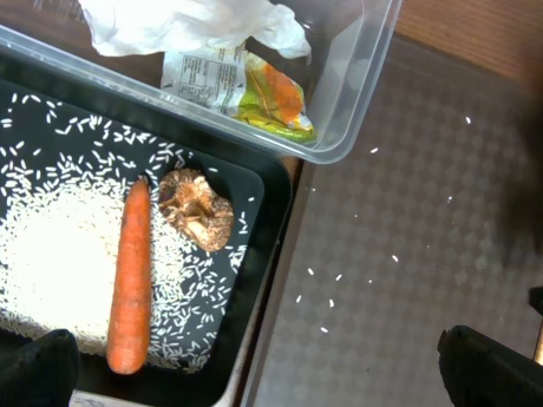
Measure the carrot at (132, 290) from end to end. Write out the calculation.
Physical size ≈ 13.1 cm
Endpoints: (125, 372), (142, 182)
Size in the image = √((142 - 125)² + (372 - 182)²) = 191 px
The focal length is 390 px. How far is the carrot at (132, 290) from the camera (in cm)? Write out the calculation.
Distance from the camera = focal length × physical size / size in the image = 390 × 13.1 / 191 = 26.7 cm
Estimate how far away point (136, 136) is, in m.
0.280
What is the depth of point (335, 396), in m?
0.323
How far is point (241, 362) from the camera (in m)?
0.305
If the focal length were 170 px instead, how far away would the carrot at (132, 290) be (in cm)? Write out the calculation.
Distance from the camera = focal length × physical size / size in the image = 170 × 13.1 / 191 = 11.7 cm
